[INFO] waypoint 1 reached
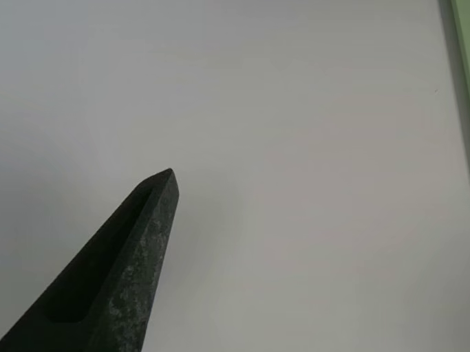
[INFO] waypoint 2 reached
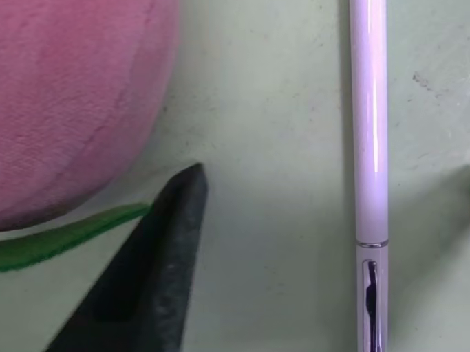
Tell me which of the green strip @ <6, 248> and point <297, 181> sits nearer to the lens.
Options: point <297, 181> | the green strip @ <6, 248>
the green strip @ <6, 248>

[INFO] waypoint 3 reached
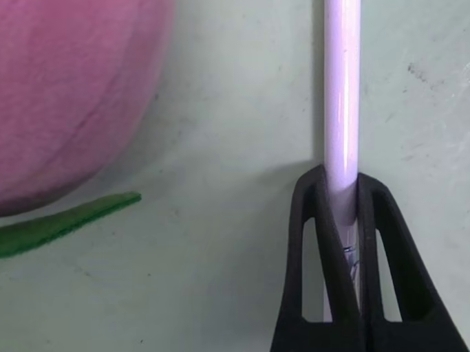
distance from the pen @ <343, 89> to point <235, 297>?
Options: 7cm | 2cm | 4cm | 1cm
7cm

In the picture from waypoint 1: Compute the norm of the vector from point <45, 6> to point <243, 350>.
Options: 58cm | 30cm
30cm

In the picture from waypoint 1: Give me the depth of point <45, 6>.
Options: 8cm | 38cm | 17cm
38cm

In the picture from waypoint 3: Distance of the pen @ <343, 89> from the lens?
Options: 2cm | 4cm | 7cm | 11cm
11cm

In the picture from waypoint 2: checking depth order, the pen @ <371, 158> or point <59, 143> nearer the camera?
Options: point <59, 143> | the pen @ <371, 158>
point <59, 143>

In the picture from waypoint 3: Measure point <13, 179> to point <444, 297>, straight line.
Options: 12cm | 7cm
12cm

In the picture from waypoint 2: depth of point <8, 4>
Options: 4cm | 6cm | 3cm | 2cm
6cm

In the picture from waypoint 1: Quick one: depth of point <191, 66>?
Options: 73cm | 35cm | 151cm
35cm

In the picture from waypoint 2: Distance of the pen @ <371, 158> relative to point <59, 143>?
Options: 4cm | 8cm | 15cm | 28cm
8cm

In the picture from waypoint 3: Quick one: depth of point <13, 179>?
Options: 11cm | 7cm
7cm

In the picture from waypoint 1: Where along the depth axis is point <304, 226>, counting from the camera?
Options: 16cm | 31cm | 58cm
31cm

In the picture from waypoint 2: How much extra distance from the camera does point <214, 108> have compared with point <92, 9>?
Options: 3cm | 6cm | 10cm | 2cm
6cm

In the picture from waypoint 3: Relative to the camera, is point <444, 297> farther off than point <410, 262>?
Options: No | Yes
Yes

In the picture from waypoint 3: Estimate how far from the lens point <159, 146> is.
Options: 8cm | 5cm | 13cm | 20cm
13cm

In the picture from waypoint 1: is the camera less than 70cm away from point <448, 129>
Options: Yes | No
Yes

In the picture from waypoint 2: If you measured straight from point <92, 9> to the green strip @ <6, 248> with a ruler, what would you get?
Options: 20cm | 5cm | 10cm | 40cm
5cm

